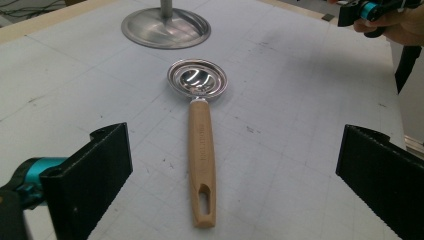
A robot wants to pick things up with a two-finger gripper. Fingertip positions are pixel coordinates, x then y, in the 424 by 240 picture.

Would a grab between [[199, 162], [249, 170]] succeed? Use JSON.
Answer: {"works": false, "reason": "finger_hits_object"}

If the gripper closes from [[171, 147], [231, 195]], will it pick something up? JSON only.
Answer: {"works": false, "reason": "off_balance"}

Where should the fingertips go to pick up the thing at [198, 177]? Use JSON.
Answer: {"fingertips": [[177, 119], [222, 125]]}

